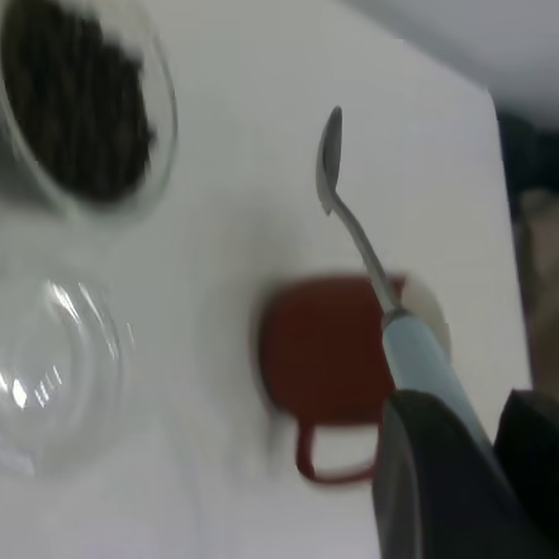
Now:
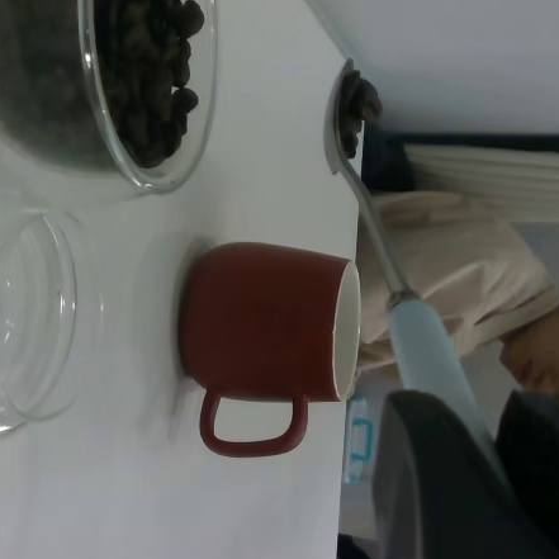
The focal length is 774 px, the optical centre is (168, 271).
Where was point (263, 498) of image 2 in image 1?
hidden
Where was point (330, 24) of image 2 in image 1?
[423, 43]
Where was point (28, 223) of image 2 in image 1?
[64, 290]
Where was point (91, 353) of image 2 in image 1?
[156, 397]
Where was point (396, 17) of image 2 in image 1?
[491, 20]
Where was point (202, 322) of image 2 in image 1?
[279, 358]
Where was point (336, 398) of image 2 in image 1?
hidden
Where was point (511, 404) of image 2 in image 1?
on the gripper
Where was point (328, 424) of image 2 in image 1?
hidden
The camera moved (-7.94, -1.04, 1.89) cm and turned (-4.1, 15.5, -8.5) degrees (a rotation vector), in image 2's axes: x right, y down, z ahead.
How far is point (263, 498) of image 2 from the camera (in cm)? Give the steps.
In image 1: hidden, so can't triangulate
Estimated depth ≈ 62.7 cm
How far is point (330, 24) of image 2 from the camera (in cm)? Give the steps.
In image 1: (423, 43)
Lens distortion: small
With the camera's turn undone = (423, 43) rotated by (4.1, -15.5, 8.5) degrees = (242, 20)
Parallax in x = 242 − 330 = -88 px
Pixels from centre = 242 − 168 = 74 px
Depth = (focal length × move right − pixels from centre × move ahead) / parallax = (774 × (-7.94) − 74 × 1.89) / (-88) = (-6145.56 − 139.86) / (-88) = -6285.42 / (-88) = 71.4 cm
